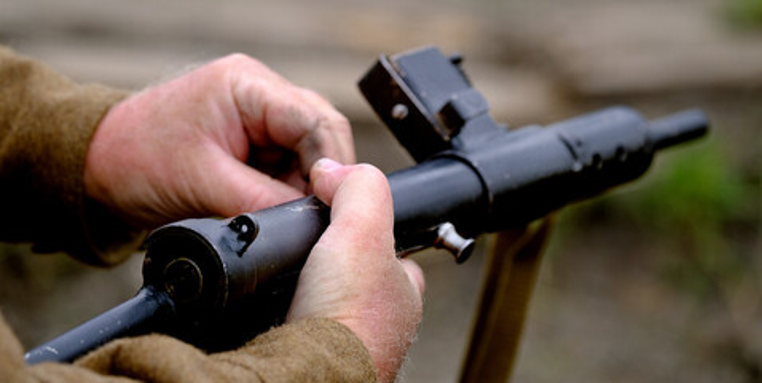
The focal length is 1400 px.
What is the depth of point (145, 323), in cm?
62.1
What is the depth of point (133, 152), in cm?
84.2
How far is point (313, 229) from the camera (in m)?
0.66
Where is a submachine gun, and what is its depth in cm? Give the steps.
Position in the image: (423, 201)
Opposite edges: (26, 359), (695, 110)
Size in pixels = √((695 - 26)² + (359 - 110)²) = 714 px
Actual size ≈ 38.0 cm
Depth = focal length · actual size / size in pixels = 1400 · 38.0 / 714 = 74.5 cm
